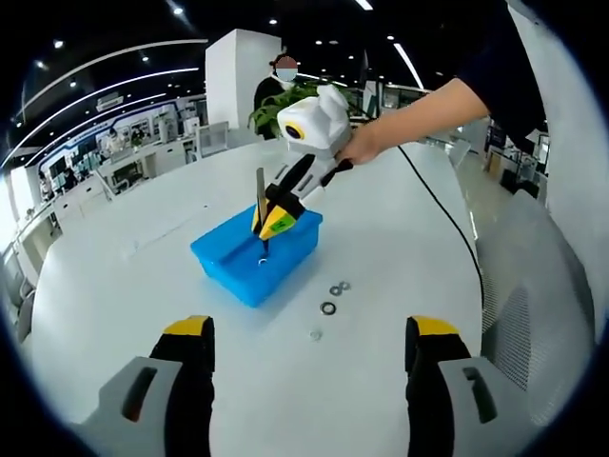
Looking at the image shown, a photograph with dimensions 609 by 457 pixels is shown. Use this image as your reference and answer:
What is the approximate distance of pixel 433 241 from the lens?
12.91 inches

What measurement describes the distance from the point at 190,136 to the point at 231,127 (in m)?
0.717

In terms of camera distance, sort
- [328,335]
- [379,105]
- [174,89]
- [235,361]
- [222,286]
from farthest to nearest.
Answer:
[174,89], [379,105], [222,286], [328,335], [235,361]

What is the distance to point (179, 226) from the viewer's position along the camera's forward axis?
0.379 metres

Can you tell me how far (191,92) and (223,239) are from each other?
615.2 cm

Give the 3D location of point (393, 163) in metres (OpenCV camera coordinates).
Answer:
(0.369, -0.288, 0.785)

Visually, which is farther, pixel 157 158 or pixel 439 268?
pixel 157 158

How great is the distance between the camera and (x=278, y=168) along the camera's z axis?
68.0 cm

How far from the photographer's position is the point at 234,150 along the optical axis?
1045mm

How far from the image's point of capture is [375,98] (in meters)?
1.567

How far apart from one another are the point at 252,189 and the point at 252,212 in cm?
22.0

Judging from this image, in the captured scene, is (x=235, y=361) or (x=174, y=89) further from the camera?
(x=174, y=89)

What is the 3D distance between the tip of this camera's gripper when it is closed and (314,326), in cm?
10.3

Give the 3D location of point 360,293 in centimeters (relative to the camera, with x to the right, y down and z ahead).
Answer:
(6.6, 8.2, 24.3)

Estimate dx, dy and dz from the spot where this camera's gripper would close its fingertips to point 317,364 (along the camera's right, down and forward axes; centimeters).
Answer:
(0.5, 7.5, 5.2)

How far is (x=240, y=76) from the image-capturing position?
2277 millimetres

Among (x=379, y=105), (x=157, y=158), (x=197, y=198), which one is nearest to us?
(x=197, y=198)

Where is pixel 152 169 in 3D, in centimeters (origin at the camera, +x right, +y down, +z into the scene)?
(-206.8, -79.2, 198.6)

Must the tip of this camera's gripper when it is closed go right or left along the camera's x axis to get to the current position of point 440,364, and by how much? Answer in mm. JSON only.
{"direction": "right", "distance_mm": 49}

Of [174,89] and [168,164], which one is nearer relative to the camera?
[168,164]

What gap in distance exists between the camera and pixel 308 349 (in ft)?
0.597

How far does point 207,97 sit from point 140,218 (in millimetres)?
3510

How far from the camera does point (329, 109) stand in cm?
18.7

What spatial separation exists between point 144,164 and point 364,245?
331.7cm

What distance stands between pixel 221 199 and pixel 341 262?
0.359 meters

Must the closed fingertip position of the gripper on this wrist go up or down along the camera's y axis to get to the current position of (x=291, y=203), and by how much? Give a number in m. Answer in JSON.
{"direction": "up", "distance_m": 0.090}

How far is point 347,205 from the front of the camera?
447 mm
